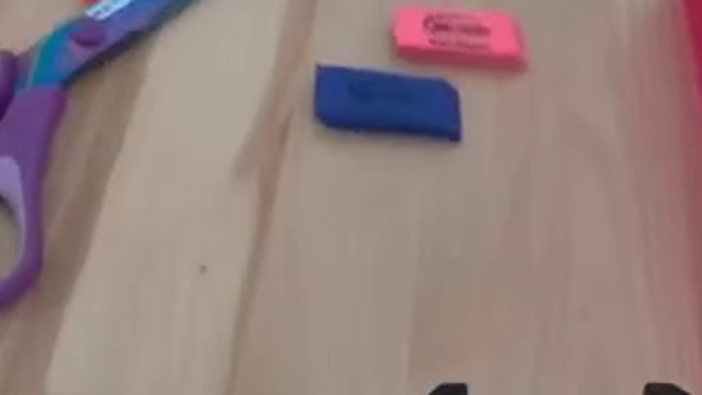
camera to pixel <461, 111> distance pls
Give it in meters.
0.272
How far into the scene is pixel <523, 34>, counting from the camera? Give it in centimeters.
29.5
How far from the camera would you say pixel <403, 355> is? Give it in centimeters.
22.2
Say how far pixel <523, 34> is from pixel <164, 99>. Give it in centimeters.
13.1
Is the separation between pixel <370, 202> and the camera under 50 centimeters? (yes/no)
yes
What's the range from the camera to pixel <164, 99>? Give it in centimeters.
26.2
